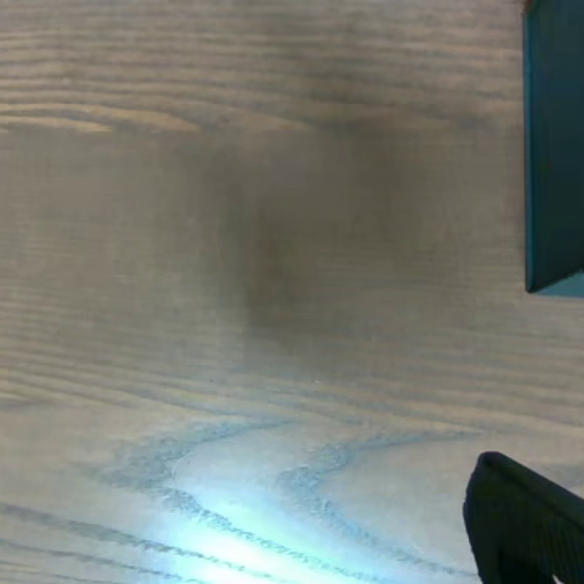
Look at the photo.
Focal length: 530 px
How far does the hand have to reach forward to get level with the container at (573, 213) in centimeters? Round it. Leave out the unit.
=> 18
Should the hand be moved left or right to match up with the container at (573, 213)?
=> right
